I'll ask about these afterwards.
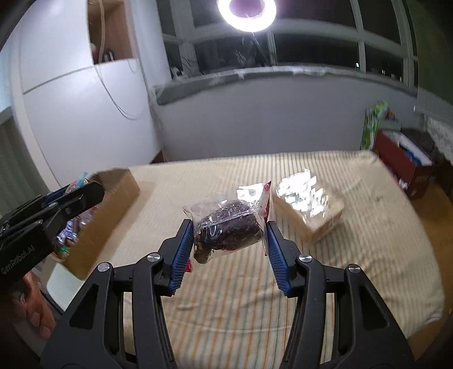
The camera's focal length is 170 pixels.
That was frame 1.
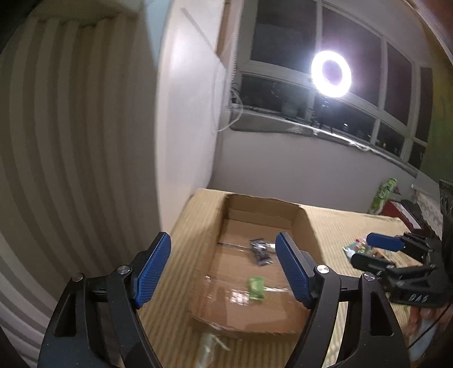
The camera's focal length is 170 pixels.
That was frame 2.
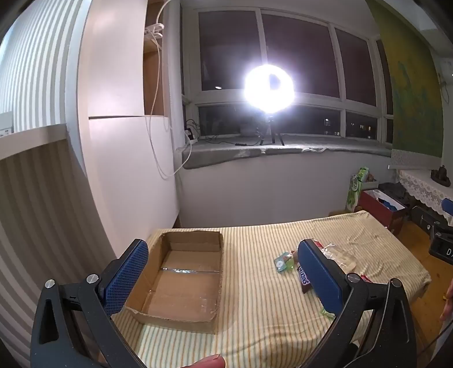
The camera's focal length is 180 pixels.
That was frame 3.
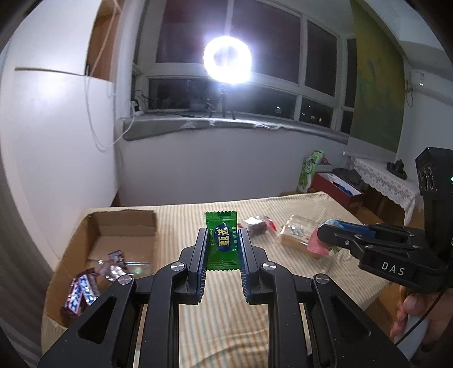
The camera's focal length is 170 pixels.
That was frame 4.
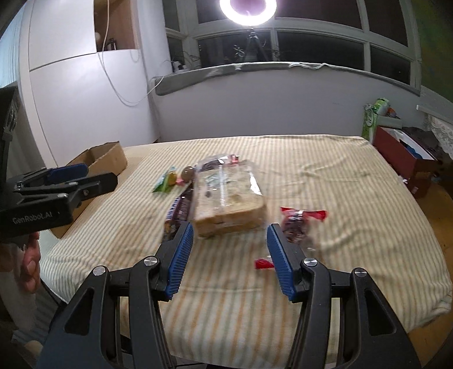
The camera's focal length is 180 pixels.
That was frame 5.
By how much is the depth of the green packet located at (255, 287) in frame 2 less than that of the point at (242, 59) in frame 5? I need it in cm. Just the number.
52.0

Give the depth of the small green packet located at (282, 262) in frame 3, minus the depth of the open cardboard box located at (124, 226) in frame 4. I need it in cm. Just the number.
6.4

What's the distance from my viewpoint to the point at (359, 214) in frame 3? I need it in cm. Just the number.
53.9

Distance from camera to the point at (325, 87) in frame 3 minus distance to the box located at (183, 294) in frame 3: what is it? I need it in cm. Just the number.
113.2

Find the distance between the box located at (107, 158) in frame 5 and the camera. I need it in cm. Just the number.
31.2

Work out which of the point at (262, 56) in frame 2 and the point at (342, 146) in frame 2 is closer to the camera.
point at (342, 146) in frame 2

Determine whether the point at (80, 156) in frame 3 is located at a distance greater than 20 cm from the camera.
Yes

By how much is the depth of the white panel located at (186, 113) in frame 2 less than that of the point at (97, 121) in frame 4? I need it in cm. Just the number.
17.9

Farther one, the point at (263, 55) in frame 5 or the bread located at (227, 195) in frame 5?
point at (263, 55) in frame 5

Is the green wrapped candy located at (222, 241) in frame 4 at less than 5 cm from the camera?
No

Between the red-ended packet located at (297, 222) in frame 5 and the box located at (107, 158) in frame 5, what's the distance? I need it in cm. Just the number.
36.3

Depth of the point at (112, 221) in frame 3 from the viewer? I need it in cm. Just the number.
34.0

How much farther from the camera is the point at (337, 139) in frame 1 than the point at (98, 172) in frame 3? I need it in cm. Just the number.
44.6

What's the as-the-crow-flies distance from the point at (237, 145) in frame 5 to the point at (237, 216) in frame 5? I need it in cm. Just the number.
23.2

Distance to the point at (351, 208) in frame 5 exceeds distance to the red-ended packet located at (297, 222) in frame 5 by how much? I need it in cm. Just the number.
3.7

